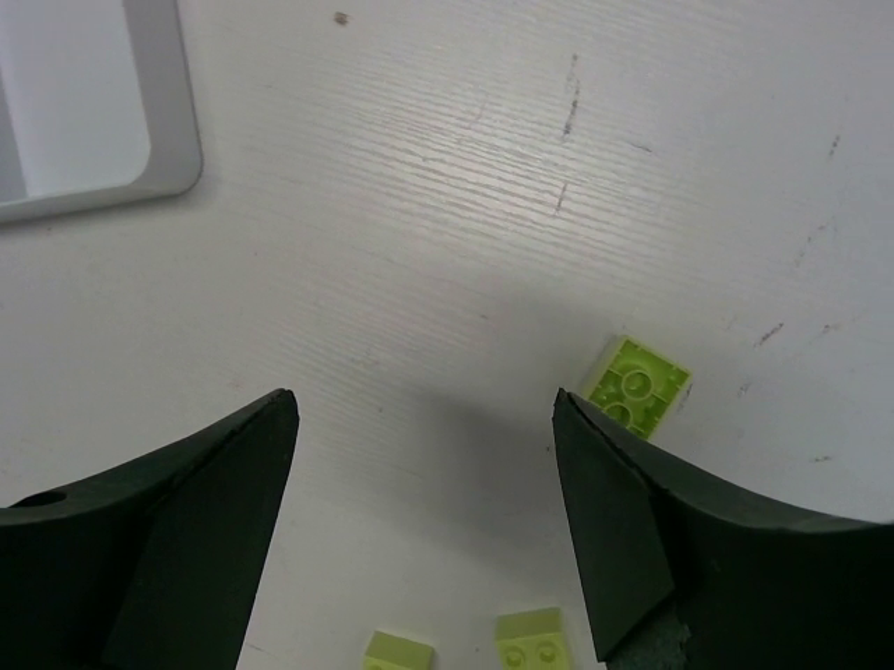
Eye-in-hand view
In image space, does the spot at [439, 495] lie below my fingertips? yes
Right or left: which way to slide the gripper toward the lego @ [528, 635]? right
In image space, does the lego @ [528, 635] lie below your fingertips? yes
